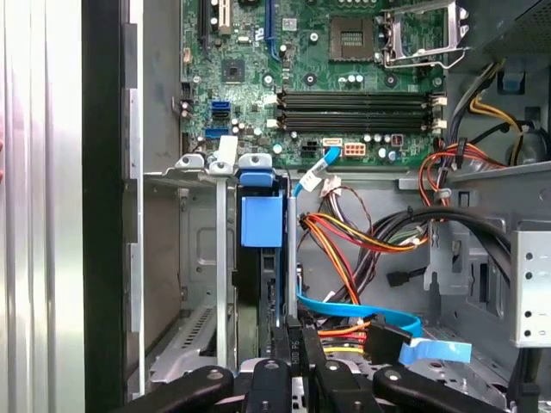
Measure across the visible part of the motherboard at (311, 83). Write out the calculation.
True size: about 24.1 cm
Edges: (182, 83), (442, 83)
Size in pixels = 442 - 182 = 260 px
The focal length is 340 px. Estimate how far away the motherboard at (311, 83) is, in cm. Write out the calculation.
Distance = focal length * true size / size in pixels = 340 * 24.1 / 260 = 31.5 cm
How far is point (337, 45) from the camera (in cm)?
31.5
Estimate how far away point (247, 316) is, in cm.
18.3
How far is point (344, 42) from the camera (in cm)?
31.5
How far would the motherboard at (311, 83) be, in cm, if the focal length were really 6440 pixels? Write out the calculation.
Distance = focal length * true size / size in pixels = 6440 * 24.1 / 260 = 596.9 cm
